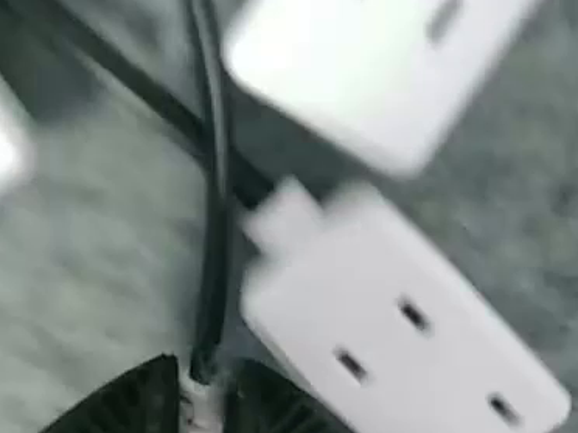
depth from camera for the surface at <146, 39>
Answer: I'd say 0.112 meters.
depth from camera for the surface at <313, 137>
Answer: I'd say 0.117 meters.
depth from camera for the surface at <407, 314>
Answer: I'd say 0.106 meters.
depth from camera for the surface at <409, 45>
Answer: I'd say 0.092 meters.
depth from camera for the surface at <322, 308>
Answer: I'd say 0.107 meters.
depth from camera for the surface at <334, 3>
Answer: I'd say 0.090 meters.
